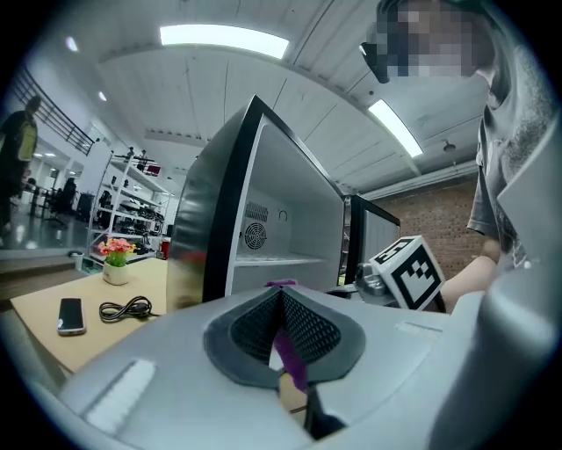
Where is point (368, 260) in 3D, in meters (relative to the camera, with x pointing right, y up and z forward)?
(0.291, -0.124, 0.387)

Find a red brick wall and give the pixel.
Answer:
(430, 214)

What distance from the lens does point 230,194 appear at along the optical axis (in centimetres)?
12.0

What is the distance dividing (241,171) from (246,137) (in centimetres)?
4.3

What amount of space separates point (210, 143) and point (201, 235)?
0.191 metres

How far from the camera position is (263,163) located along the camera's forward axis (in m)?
0.250

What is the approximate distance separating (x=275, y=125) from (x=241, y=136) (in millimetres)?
69

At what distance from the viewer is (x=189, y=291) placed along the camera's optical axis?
13.7cm

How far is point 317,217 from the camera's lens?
45.8cm

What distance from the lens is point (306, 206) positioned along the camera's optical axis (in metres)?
0.463

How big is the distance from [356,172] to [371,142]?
1.011m

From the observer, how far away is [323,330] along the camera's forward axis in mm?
60

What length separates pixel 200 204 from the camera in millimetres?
148

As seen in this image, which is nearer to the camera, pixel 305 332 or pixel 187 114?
pixel 305 332

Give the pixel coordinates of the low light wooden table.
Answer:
[36,307]

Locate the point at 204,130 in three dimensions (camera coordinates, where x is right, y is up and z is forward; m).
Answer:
(-1.453, 1.765, 2.008)

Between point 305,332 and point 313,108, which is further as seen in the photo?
point 313,108

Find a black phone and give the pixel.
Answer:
(69, 314)

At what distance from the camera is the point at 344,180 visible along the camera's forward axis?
3231 millimetres

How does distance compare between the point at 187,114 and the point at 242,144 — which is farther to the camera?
the point at 187,114

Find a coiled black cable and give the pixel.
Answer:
(125, 308)
